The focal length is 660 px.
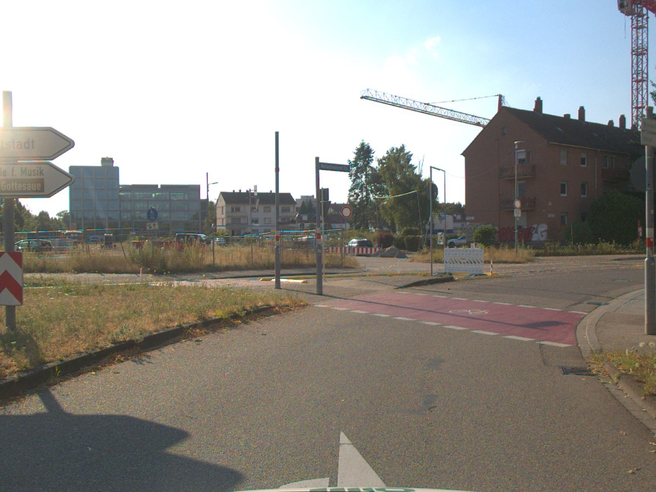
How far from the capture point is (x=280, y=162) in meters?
20.4

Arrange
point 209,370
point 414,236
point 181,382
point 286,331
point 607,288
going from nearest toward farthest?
1. point 181,382
2. point 209,370
3. point 286,331
4. point 607,288
5. point 414,236

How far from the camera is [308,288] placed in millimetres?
19105

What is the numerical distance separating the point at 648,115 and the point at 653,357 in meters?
4.39

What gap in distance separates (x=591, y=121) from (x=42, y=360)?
7317 centimetres

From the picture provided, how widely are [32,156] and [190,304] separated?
15.6 feet

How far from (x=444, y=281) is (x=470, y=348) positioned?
1269 cm

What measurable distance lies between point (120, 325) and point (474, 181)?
2315 inches

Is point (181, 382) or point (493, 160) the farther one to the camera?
point (493, 160)

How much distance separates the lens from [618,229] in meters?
57.8

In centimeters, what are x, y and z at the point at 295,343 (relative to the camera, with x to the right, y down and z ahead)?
(-46, 134, 957)

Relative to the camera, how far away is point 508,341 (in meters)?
9.89

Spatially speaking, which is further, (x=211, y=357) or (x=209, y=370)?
(x=211, y=357)

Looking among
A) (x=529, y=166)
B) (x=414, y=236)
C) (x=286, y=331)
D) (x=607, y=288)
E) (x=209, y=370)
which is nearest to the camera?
(x=209, y=370)

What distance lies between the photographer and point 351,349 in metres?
9.08

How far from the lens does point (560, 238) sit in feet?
199

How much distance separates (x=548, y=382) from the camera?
23.1 feet

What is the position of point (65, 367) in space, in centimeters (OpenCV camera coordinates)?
(-292, 129, 737)

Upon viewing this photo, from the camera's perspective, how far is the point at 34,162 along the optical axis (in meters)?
9.83

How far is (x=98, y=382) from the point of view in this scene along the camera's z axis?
7028mm

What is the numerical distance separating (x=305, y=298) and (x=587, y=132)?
5895 centimetres

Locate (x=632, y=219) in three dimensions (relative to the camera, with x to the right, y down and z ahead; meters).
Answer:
(26.65, -2.20, 57.89)

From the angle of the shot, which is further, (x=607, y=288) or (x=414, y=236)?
(x=414, y=236)
